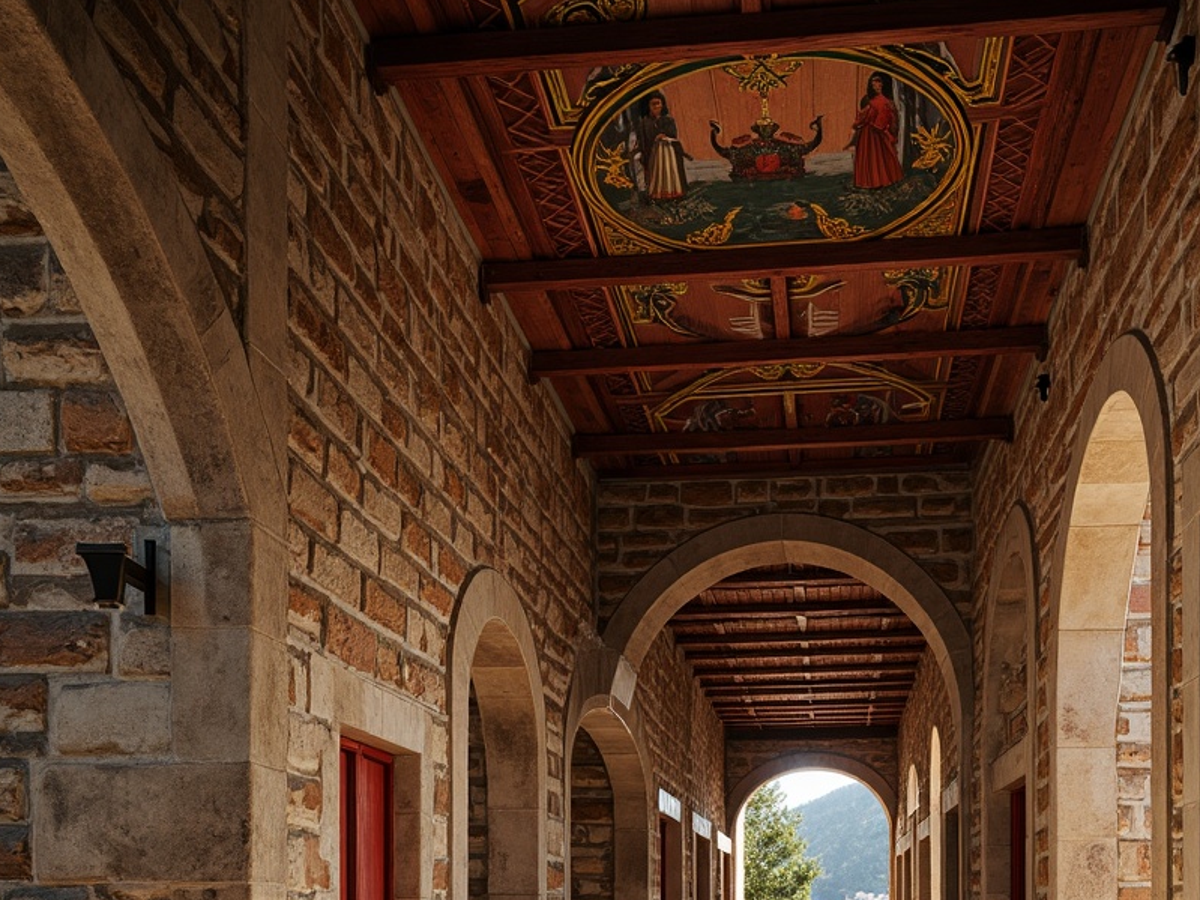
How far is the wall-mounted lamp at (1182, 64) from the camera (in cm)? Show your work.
Opposite edges: (1193, 34), (1179, 94)
True span ~ 18.6 cm
Span in pixels = sqrt((1193 - 1179)**2 + (94 - 34)**2) = 62 px
Focal length ~ 1520 px
Distance = focal length * true span / span in pixels = 1520 * 18.6 / 62 = 456.0 cm
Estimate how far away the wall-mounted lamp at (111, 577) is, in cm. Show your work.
Opposite edges: (75, 550), (157, 550)
True span ~ 19.7 cm
Span in pixels = 157 - 75 = 82 px
Distance = focal length * true span / span in pixels = 1520 * 19.7 / 82 = 365.2 cm
